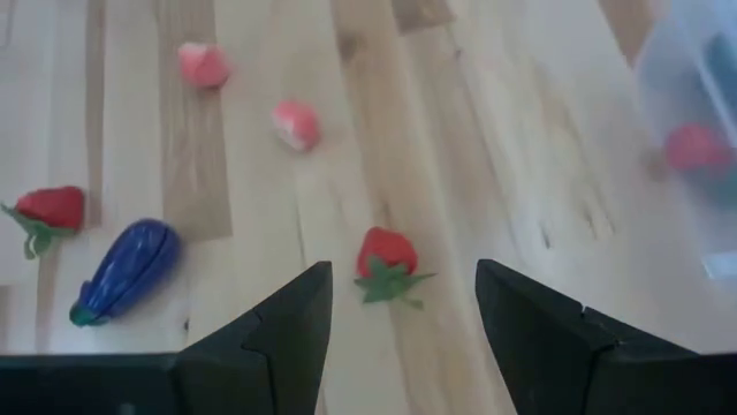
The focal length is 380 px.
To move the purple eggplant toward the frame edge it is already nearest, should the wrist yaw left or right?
right
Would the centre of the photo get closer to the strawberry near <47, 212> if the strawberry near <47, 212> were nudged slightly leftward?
no
